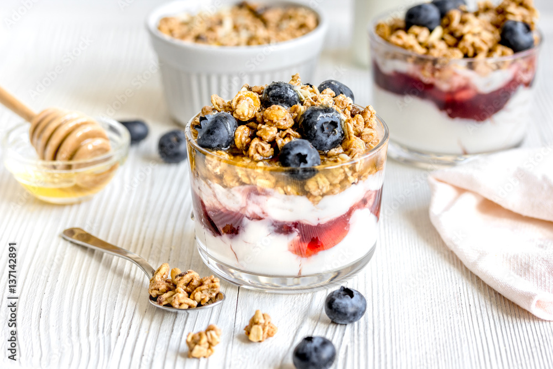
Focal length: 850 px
<question>Give me the depth of the loose blueberry on table at (345, 306). [millimetres]</question>
<answer>333</answer>
<question>Please verify whether the lens is less than 200 millimetres from point (385, 286). (yes/no)</question>
<answer>no</answer>
<question>Would you say the metal spoon at (130, 256) or the scattered granola piece at (203, 342) is farther from the camera?</question>
<answer>metal spoon</answer>
<question>depth of the blueberry on granola at (322, 127)
[millimetres]</question>
<answer>322</answer>
<question>I'd like to know the distance between the blueberry on granola at (322, 127) and the loose blueberry on table at (345, 306). [millimetres]</question>
<answer>70</answer>
<question>Quick one: depth of the glass dessert cup at (285, 218) (millimetres)?</question>
<answer>322</answer>
<question>Which one's nearer, point (217, 250) or point (186, 86)?</question>
<answer>point (217, 250)</answer>
